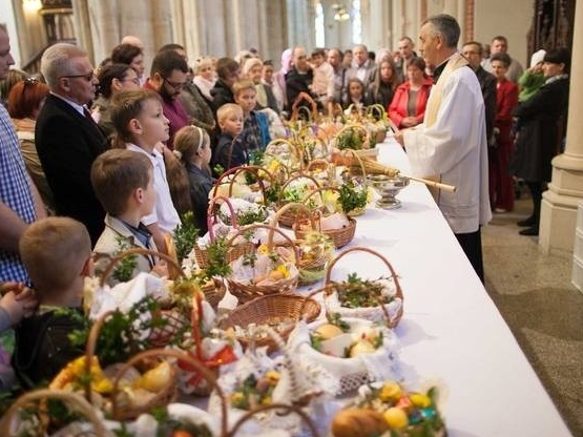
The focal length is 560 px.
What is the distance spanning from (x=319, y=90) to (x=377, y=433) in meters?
9.38

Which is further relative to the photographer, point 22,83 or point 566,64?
point 566,64

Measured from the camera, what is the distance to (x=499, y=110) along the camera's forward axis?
6.84 m

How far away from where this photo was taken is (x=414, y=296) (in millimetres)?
2258

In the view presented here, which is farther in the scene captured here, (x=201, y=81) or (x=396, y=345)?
(x=201, y=81)

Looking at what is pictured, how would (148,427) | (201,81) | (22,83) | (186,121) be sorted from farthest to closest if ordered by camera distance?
1. (201,81)
2. (186,121)
3. (22,83)
4. (148,427)

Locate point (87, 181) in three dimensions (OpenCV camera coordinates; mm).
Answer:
(-1032, -190, 2844)

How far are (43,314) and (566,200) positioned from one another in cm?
473

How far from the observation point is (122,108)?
2.90 m

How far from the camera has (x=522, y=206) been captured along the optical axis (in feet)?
23.8

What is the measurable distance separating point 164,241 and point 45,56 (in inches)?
51.8

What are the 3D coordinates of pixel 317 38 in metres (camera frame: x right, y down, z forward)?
(2.31, -15.76, 48.76)

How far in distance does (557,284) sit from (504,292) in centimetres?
49

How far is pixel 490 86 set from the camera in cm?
589

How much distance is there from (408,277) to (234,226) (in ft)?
2.80

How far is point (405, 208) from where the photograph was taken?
3592 millimetres

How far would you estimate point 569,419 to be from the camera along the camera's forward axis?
115 inches

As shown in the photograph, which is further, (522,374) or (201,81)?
(201,81)

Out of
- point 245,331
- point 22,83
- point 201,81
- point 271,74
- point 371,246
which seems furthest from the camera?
point 271,74

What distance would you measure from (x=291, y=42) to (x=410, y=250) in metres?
31.3

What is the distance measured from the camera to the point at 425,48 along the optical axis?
3.89m

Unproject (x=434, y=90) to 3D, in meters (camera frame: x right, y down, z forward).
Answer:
(1.03, -0.92, 3.99)

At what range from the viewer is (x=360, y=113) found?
6048 mm
